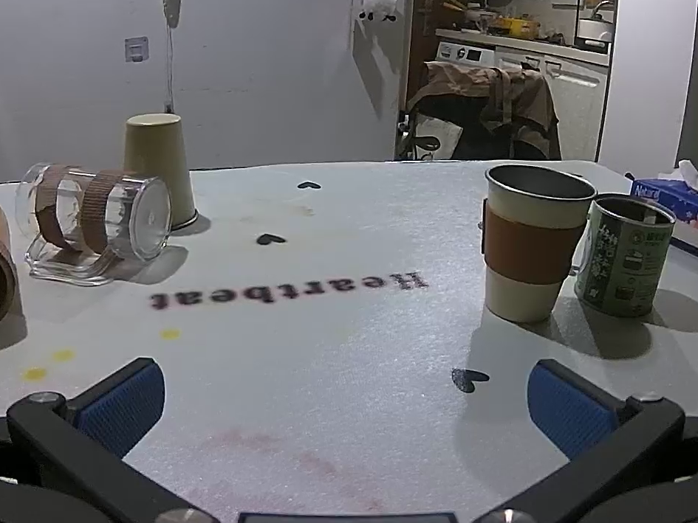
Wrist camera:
Give an estimate of the overall length of the tan paper cup at x=538, y=207.
A) 4.7 inches
B) 3.2 inches
C) 2.2 inches
D) 1.5 inches
=> A
what depth is the green can at
A) 15.5 inches
B) 31.0 inches
=> A
Estimate depth: the tan paper cup at x=538, y=207.
A) 3.1 inches
B) 13.9 inches
C) 6.5 inches
D) 29.5 inches
=> B
